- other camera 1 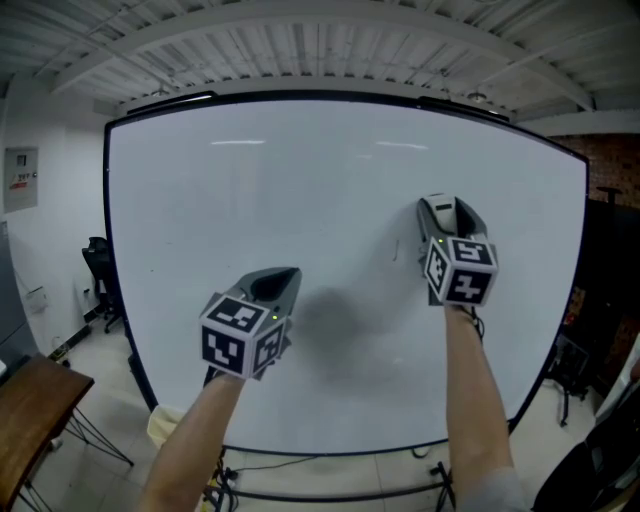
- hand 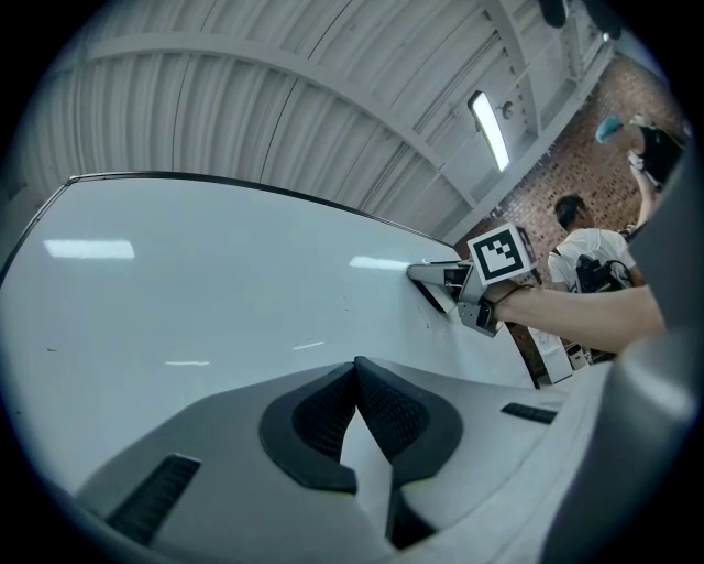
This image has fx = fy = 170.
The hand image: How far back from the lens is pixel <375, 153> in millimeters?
1303 millimetres.
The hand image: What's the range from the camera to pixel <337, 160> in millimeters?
1259 millimetres.
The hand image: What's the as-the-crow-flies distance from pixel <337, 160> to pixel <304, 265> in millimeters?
1484 millimetres.
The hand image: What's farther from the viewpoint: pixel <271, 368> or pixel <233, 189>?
Pixel <233, 189>.
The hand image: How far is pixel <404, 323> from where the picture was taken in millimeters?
216 millimetres.
